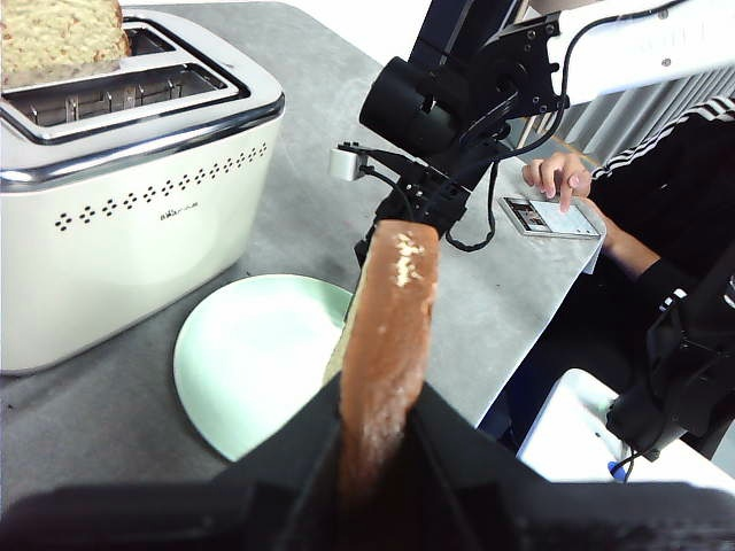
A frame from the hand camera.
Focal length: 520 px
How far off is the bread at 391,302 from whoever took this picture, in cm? 10.9 centimetres.
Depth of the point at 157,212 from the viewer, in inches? 13.3 inches.
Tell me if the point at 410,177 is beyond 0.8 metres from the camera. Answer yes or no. No.
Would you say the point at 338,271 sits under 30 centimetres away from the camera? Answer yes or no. No.
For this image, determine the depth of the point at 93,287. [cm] 33.7 centimetres.
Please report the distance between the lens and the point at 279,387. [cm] 42.2 centimetres.
